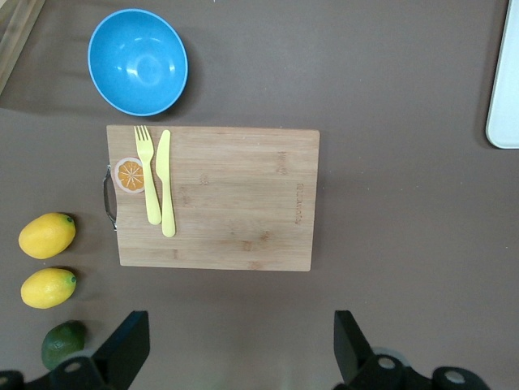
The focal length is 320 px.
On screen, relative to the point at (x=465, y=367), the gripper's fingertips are higher.
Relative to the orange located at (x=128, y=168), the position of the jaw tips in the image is lower.
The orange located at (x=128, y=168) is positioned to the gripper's left.
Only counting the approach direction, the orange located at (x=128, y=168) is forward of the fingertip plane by 0.34 meters.
